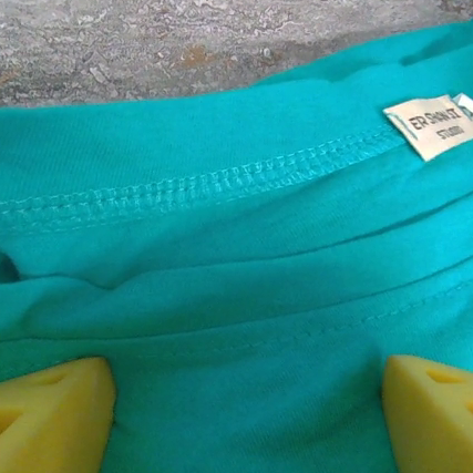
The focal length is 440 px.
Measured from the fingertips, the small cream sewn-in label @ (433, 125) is 78 millimetres away.
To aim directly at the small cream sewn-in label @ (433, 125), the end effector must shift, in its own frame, up.
